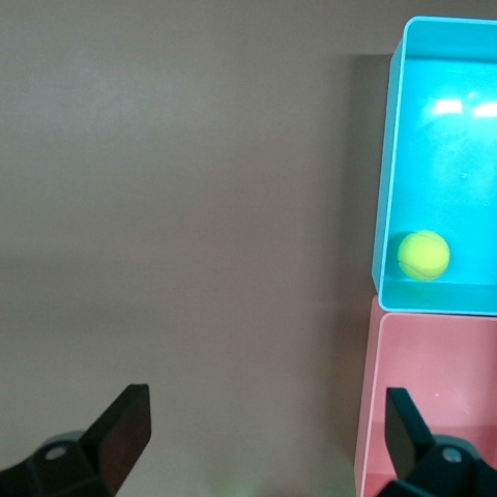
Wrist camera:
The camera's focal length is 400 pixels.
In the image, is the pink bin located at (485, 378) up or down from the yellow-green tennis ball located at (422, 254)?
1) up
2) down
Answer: 2
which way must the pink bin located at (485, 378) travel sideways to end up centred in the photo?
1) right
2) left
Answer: 2
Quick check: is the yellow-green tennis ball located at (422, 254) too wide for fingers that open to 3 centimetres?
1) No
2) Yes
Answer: 2
